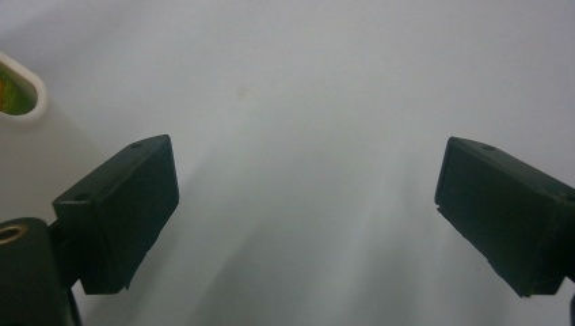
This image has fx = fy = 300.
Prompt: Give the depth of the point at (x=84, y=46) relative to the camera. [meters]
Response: 0.201 m

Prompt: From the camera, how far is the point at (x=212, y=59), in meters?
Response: 0.182 m

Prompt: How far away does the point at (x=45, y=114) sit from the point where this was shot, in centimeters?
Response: 10.0 cm

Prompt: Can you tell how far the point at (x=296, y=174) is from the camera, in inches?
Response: 5.3 in

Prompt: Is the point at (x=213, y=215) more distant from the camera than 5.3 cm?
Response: yes

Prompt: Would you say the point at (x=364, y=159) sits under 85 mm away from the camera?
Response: no

